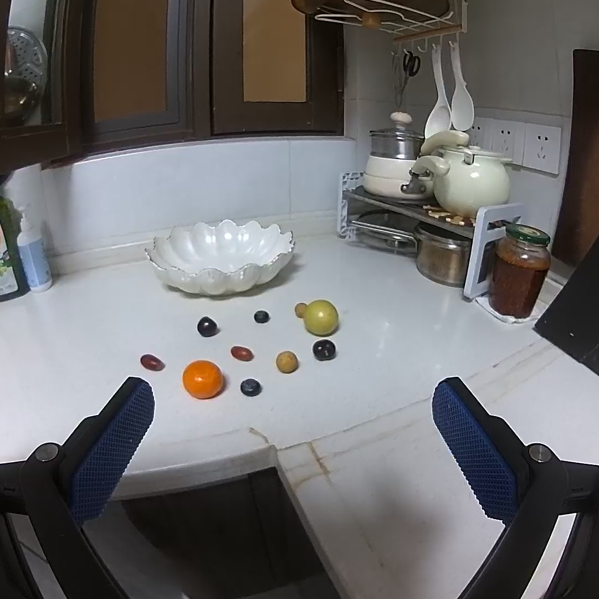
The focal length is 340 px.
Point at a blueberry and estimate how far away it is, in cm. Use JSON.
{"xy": [251, 387], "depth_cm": 36.2}
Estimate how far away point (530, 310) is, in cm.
48.1
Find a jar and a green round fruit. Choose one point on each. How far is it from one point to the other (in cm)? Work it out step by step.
Jar: at (518, 271), depth ≈ 45.8 cm
Green round fruit: at (320, 316), depth ≈ 45.3 cm
Offset across the image ≈ 32.8 cm
Depth offset = 45.8 − 45.3 = 0.5 cm
Total distance = √(offset across the image² + depth offset²) = √(32.8² + 0.5²) = 32.8 cm
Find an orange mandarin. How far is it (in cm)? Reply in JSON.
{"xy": [203, 379], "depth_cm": 34.9}
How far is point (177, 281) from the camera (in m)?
0.537
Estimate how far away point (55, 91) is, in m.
0.500
